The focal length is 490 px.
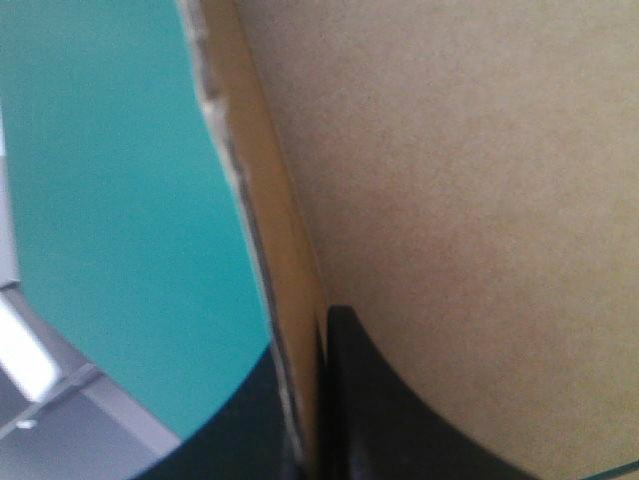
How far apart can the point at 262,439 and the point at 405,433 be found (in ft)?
0.06

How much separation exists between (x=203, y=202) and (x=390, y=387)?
0.922 feet

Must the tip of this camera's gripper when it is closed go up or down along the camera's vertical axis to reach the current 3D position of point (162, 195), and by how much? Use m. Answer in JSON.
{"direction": "up", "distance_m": 0.046}

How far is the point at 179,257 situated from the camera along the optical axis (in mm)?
382

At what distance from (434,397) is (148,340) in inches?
13.75

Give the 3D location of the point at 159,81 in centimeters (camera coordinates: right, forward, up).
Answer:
(-10.1, 32.2, 8.7)

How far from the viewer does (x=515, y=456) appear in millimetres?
166

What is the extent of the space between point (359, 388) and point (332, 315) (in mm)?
30

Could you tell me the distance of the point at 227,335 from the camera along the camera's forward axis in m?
0.39

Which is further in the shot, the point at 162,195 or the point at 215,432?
the point at 162,195

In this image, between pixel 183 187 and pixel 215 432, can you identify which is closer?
pixel 215 432

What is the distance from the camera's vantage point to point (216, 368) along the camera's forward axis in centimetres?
41.2

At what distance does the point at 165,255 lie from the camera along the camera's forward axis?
15.35 inches

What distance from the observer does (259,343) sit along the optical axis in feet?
1.22

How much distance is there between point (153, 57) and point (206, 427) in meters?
0.29

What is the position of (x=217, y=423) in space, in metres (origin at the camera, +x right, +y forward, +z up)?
(-0.014, 0.071, -0.030)

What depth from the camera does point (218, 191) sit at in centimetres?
33.3

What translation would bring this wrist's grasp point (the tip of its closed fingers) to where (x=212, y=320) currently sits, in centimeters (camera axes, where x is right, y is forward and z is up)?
(-8.3, 27.1, -5.1)

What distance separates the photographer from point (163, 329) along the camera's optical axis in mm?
432

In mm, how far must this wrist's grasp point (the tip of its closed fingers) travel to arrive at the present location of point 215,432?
53

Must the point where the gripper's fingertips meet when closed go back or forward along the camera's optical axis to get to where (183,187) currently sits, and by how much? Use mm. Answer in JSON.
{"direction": "forward", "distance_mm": 229}

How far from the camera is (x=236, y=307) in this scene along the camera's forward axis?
14.54 inches

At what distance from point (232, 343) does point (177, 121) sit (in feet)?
0.57

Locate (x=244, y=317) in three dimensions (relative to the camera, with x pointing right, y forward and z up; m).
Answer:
(-0.053, 0.369, -0.076)
